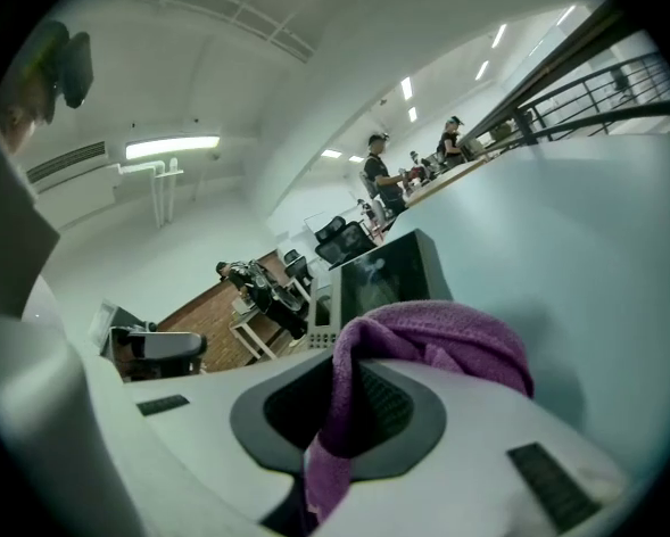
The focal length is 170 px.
distant one of the spot at <212, 267>, the spot at <242, 180> ... the spot at <242, 180>
direct distance the spot at <212, 267>–the spot at <295, 125> ... 2.75 meters
3D dist the spot at <265, 259> to the spot at <237, 229> ... 0.85 meters
lens-to-spot at <265, 259> distance ... 3.46 meters
the spot at <295, 125> depth from viewpoint ... 2.23 meters
